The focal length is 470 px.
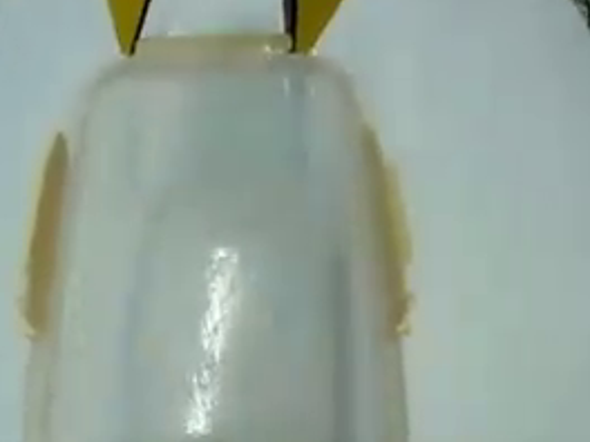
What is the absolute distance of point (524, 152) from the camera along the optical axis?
0.975 feet

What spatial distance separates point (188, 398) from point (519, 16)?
42.7 cm

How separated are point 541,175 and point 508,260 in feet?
0.250

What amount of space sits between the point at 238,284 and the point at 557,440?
0.616 ft

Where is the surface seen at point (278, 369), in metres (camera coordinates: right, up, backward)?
(-0.006, -0.060, -0.187)

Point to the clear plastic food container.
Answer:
[213, 306]

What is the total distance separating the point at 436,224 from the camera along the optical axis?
0.266 meters

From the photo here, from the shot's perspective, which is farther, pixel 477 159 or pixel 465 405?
pixel 477 159

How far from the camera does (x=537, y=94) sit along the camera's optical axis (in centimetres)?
32.8

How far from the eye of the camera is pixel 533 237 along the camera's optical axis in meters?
0.265

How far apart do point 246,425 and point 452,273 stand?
0.462ft

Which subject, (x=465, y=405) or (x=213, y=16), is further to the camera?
(x=213, y=16)

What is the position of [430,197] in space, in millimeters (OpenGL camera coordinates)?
(80, 16, -275)

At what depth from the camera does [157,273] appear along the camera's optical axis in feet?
0.652

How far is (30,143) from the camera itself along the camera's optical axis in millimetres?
299

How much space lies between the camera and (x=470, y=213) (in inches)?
10.67

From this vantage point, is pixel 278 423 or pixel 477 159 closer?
pixel 278 423

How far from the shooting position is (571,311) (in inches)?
9.54
